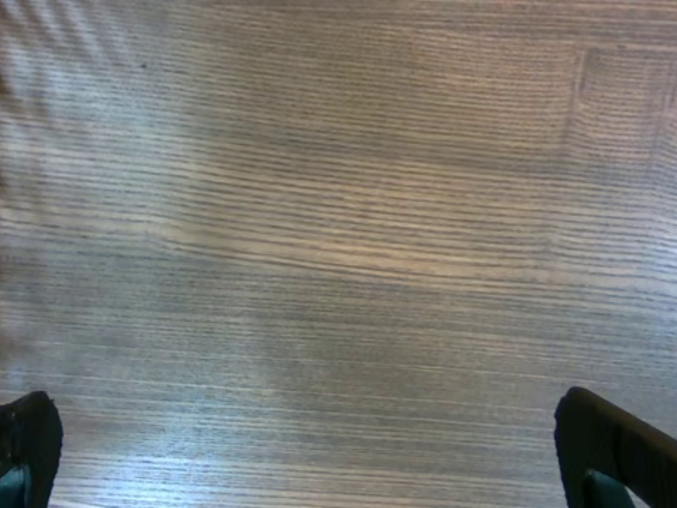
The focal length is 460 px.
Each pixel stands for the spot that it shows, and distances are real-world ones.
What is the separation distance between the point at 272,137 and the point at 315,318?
0.077 metres

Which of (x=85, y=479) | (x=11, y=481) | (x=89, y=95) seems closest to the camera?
(x=11, y=481)

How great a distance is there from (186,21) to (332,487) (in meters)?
0.206

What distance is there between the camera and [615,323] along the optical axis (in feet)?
0.650

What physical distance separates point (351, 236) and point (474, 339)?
0.068 metres

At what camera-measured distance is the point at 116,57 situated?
0.178 meters

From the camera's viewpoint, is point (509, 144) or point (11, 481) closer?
point (11, 481)

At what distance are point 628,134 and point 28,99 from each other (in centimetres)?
24.4

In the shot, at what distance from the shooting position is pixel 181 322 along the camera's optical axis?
19.3 centimetres

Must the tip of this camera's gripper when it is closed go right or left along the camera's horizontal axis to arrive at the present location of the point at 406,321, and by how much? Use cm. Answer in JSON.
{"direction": "right", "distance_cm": 3.4}

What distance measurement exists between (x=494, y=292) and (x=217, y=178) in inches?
4.89

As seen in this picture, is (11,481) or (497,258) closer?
(11,481)

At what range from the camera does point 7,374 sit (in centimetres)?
19.3

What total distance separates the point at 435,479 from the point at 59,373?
0.172 metres

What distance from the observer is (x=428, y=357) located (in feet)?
0.647

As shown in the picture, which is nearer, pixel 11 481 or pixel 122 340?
pixel 11 481

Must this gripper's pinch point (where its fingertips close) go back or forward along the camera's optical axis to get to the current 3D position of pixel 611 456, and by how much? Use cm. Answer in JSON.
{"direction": "back", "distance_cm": 2.0}

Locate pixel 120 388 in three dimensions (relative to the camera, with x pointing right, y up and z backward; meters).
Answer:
(-0.096, -0.059, -0.196)

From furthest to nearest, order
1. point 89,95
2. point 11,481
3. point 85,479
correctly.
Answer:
point 85,479
point 89,95
point 11,481

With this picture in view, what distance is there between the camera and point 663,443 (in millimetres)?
71

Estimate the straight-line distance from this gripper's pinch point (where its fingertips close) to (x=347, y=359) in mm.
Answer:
102

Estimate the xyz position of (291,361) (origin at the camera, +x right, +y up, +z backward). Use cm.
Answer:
(-2.0, -4.6, -19.6)

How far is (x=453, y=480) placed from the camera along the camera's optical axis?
0.674ft

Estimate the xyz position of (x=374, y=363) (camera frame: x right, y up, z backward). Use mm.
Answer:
(15, -47, -197)

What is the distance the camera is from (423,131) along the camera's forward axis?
18.6cm

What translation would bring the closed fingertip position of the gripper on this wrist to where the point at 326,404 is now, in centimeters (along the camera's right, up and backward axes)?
(0.0, -3.1, -10.4)

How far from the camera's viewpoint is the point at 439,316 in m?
0.195
